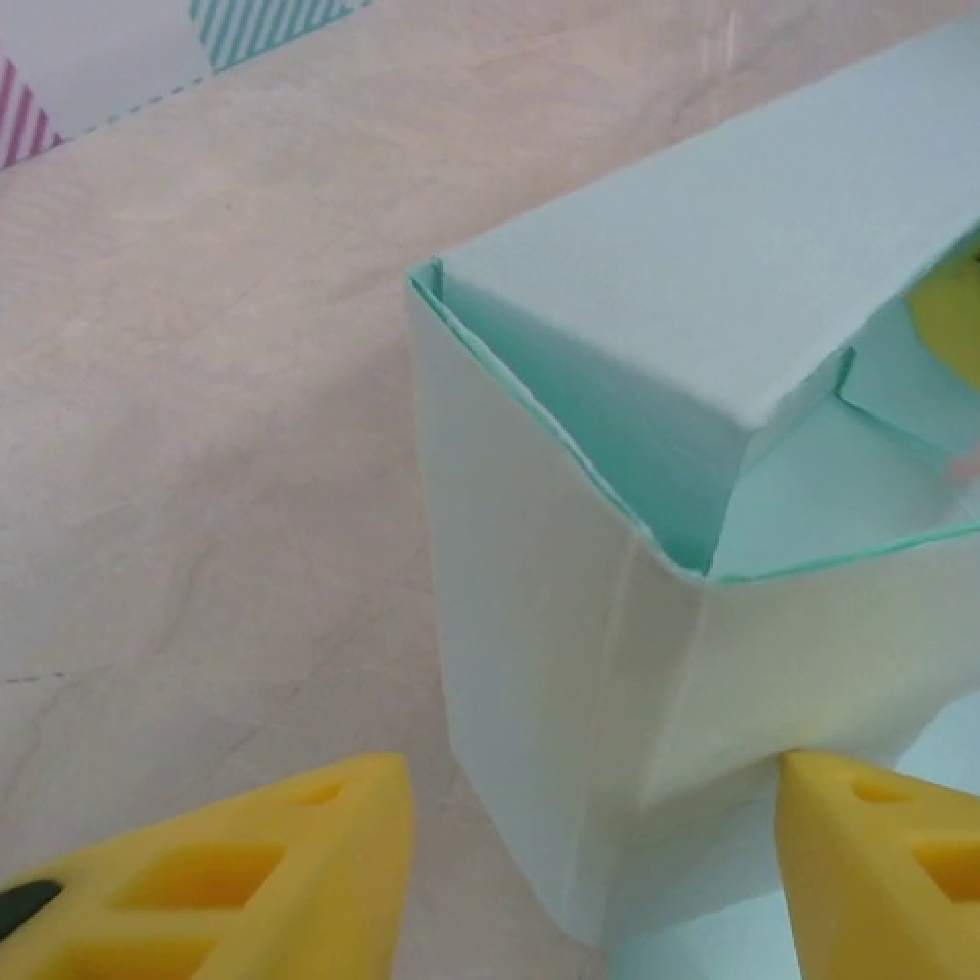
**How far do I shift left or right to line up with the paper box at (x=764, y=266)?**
Right: 1.8 cm.

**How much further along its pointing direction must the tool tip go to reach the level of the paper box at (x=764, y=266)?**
1.7 cm.

